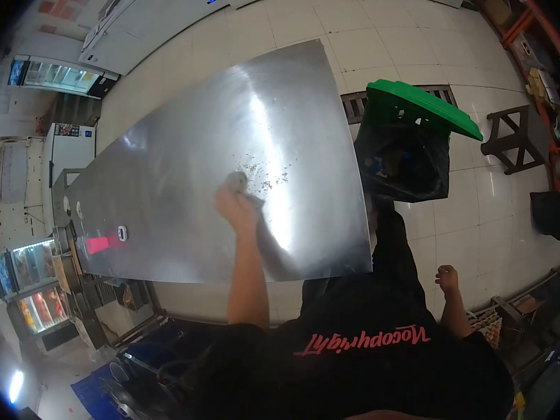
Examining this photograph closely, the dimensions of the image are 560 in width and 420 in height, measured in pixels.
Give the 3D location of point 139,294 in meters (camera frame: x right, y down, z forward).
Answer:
(-1.457, 0.858, 1.746)

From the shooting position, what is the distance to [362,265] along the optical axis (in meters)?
0.496

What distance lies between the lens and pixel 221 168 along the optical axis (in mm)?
597

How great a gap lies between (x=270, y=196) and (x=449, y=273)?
61.4cm

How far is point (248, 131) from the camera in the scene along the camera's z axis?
0.565 metres

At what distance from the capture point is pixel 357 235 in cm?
49.1

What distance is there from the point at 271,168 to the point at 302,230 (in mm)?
176

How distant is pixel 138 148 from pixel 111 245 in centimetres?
55.3

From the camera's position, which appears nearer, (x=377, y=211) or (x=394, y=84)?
(x=394, y=84)

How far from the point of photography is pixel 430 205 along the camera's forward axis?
114.9 centimetres

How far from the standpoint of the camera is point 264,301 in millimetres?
433

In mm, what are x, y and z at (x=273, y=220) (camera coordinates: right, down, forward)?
(-16, 26, 556)

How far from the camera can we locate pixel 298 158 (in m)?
0.518

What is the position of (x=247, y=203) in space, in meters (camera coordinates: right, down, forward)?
(-0.084, -0.018, 0.548)

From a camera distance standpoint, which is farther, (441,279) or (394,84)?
(441,279)

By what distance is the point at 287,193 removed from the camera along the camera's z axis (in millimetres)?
540

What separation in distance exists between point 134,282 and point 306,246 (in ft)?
7.002

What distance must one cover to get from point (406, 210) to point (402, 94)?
105.5 cm

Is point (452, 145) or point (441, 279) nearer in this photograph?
point (441, 279)

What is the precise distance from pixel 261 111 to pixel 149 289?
7.143 ft

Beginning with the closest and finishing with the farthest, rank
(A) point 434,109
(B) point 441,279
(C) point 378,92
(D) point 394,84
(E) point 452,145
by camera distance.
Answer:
(A) point 434,109 < (D) point 394,84 < (B) point 441,279 < (C) point 378,92 < (E) point 452,145

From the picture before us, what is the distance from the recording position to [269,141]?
21.45 inches

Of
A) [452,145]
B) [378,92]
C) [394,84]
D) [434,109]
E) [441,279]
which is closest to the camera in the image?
[434,109]
